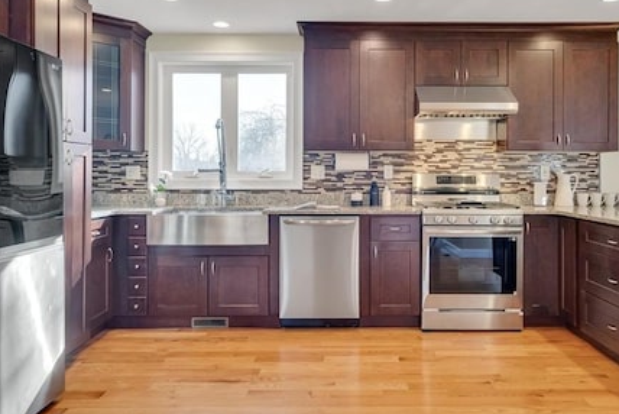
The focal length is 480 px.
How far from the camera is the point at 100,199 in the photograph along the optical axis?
4.29 m

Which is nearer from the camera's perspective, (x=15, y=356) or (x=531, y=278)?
(x=15, y=356)

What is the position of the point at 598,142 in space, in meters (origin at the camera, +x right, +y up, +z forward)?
(2.41, 0.54, 3.83)

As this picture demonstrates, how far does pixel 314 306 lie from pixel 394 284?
625mm

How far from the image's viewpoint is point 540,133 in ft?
12.6

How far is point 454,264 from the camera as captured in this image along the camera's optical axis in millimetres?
3596

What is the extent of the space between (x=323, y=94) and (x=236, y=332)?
1979 mm

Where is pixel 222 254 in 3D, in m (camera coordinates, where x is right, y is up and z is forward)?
(-0.66, -0.35, 3.75)

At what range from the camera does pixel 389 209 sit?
3714mm

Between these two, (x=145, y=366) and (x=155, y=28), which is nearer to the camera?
(x=145, y=366)

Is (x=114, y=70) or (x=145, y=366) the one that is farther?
(x=114, y=70)

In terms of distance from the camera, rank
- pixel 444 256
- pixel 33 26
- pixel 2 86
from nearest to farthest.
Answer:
pixel 2 86 → pixel 33 26 → pixel 444 256

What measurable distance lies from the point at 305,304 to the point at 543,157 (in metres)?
2.41

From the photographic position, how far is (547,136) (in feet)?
12.6

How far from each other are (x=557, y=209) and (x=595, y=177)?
2.61 ft

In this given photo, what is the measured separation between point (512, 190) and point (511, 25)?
4.56 ft

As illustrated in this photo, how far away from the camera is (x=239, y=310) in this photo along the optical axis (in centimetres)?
376

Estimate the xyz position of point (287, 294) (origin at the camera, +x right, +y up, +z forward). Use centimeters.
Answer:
(-16, -65, 371)

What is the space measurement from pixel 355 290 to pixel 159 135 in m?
2.17

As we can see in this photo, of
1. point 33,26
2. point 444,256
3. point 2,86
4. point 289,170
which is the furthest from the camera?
point 289,170

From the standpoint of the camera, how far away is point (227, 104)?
428cm

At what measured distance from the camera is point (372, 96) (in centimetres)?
390

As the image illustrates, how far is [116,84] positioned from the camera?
398 cm
